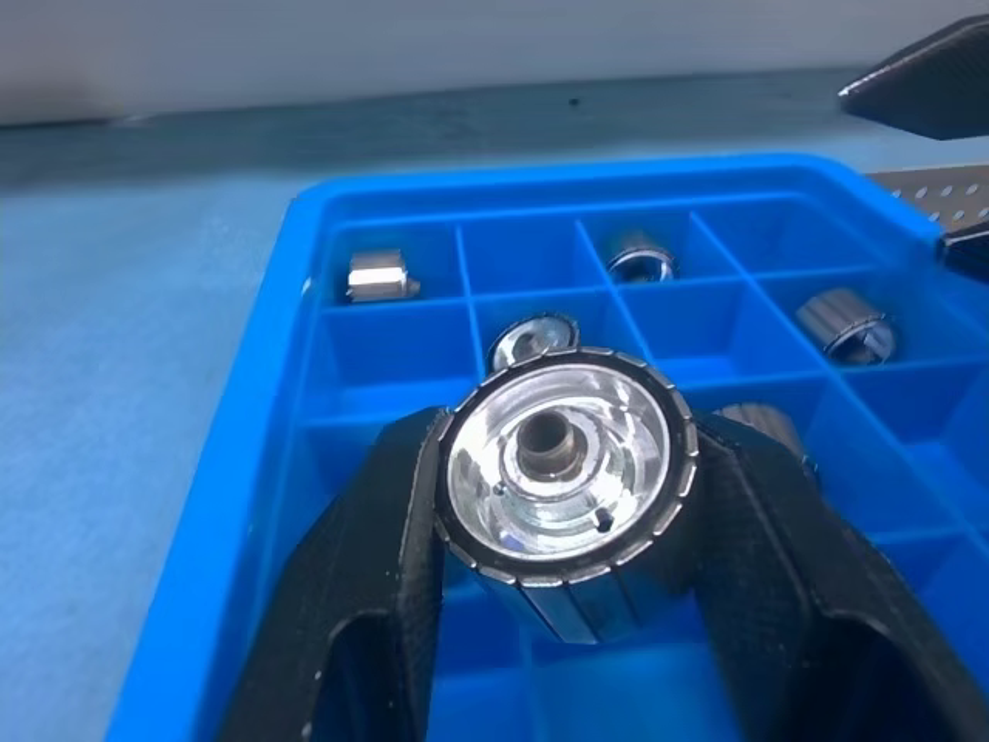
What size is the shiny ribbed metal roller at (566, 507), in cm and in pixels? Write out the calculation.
Actual size: about 4.4 cm
Edge pixels: (561, 638), (573, 349)
Apparent size = sqrt((573 - 561)^2 + (638 - 349)^2) = 289 px
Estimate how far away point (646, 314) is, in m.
0.225
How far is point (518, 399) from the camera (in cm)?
9.8
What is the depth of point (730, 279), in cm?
22.3
